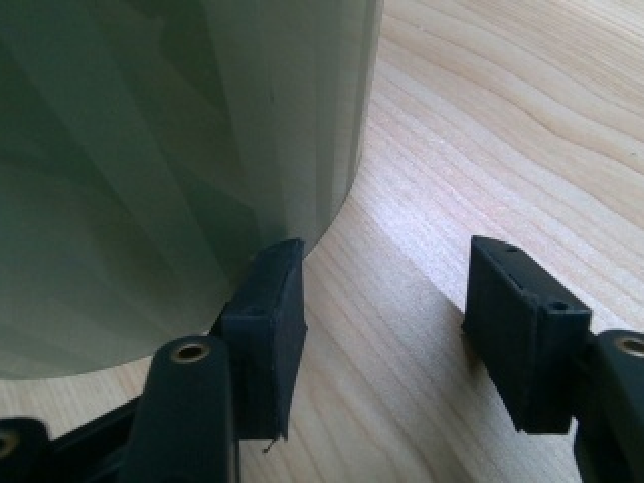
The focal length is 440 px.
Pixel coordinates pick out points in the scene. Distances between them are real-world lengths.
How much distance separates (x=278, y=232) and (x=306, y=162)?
0.015 m

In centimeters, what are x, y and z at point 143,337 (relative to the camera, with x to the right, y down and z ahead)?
(-3.4, 1.9, 8.7)

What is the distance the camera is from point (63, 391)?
0.106 m

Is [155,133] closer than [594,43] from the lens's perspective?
Yes

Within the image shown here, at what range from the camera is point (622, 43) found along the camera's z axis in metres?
0.162

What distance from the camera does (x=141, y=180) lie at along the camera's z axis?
6.7 centimetres

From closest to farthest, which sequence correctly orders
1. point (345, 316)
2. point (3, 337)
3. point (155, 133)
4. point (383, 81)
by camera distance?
point (155, 133)
point (3, 337)
point (345, 316)
point (383, 81)

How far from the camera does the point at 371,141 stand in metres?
0.141

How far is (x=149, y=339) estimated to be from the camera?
89 mm

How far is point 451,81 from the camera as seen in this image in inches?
6.10

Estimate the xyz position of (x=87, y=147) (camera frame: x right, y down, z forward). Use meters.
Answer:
(-0.030, -0.012, 0.058)

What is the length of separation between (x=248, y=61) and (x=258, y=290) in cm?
3.5

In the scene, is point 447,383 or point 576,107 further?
point 576,107

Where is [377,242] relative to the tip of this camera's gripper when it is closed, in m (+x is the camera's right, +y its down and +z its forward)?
(-0.001, -0.006, 0.009)

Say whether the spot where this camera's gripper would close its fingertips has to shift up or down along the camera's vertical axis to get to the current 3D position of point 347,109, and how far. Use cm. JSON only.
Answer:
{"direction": "up", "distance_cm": 3.1}

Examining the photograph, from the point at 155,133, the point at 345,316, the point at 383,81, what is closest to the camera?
the point at 155,133

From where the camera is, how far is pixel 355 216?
126 mm

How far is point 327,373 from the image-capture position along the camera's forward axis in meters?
0.103

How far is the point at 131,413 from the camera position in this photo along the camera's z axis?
2.47 inches

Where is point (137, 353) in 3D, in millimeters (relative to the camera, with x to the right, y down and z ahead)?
(-38, 23, 92)

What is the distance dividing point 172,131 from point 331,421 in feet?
0.226

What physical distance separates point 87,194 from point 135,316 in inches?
1.04

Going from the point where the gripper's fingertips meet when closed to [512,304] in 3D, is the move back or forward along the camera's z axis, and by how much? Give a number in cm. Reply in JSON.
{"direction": "back", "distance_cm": 4.1}

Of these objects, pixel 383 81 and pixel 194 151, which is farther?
pixel 383 81

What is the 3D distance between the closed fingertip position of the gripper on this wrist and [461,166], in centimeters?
4.6

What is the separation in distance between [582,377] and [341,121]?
2.34 inches

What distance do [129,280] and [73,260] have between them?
0.012m
